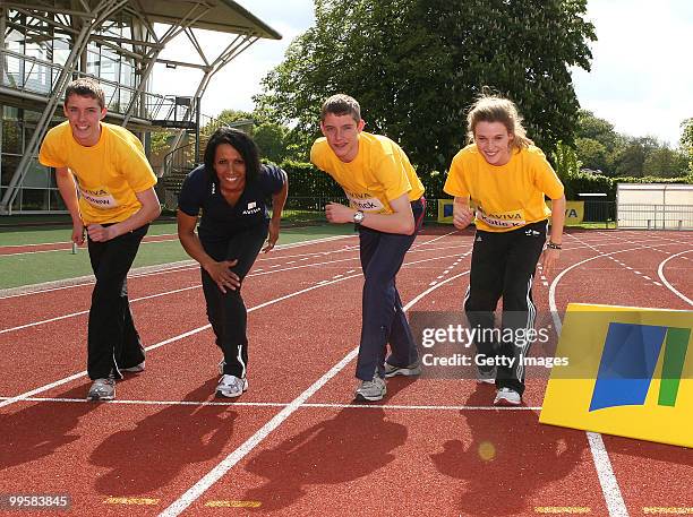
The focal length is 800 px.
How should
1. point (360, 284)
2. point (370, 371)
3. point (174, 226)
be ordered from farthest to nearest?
point (174, 226) → point (360, 284) → point (370, 371)

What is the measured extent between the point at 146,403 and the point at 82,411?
1.33ft

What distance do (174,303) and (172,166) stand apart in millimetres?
30014

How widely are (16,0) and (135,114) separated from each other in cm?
696

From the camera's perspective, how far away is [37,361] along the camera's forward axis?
21.0 feet

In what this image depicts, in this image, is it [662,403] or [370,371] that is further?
[370,371]

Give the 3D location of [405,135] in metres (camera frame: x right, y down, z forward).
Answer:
(2.76, -5.73, 36.97)

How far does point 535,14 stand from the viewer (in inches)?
1465

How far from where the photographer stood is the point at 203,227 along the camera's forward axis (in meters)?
5.52

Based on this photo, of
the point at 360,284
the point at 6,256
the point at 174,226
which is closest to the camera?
the point at 360,284

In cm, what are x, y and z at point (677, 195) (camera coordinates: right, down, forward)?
(1597, -306, 3841)

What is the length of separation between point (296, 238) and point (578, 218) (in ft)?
59.2

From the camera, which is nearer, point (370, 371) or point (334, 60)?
point (370, 371)

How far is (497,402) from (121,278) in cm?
263

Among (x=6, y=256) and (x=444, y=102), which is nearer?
(x=6, y=256)

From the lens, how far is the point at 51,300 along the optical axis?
986 cm

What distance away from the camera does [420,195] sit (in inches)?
214

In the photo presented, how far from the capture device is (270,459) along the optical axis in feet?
13.1

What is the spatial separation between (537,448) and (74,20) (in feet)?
99.0

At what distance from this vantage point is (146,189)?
5270 millimetres

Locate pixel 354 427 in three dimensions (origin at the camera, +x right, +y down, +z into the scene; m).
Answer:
(0.05, 0.98, 4.62)

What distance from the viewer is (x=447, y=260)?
666 inches

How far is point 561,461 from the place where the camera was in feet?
13.1
